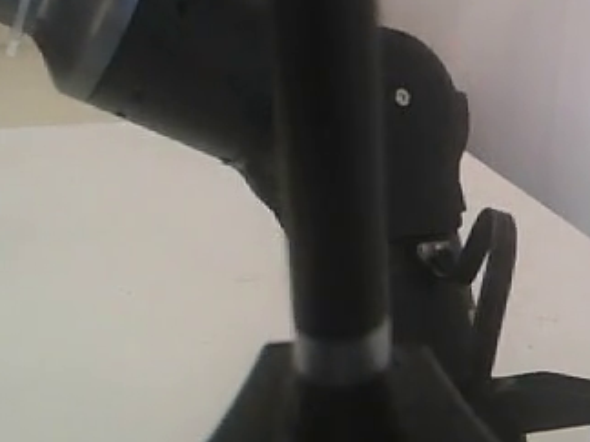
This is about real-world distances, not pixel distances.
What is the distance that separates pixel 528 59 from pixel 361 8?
3.464 ft

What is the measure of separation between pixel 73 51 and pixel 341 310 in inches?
7.89

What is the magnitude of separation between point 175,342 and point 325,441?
1.631ft

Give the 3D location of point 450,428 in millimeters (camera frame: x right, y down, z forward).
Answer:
(16, 21, 92)

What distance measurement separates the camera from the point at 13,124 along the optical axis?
102.5cm

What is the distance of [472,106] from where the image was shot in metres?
1.244

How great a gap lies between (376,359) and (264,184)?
22.1 cm

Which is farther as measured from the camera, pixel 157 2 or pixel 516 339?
pixel 516 339

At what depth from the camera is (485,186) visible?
883 millimetres

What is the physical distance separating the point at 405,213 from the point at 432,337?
40 mm

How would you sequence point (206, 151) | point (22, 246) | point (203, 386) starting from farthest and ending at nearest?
point (22, 246) → point (203, 386) → point (206, 151)

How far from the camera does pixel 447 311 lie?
0.278 m

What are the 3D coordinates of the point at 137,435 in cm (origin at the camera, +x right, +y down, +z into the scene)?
(-8.3, 11.4, 48.9)

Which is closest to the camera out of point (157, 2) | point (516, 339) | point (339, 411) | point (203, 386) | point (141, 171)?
point (339, 411)

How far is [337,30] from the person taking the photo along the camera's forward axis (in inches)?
3.00

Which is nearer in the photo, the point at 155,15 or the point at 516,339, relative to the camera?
the point at 155,15

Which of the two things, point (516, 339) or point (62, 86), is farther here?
point (516, 339)

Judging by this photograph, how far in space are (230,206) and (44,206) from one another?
0.522 ft

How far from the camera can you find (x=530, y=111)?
1.078 m

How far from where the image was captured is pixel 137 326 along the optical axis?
1.957 feet

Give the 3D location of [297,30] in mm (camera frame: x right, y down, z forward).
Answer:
(0, -17, 77)

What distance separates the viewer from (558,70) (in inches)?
39.75

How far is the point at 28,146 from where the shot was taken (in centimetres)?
94.0
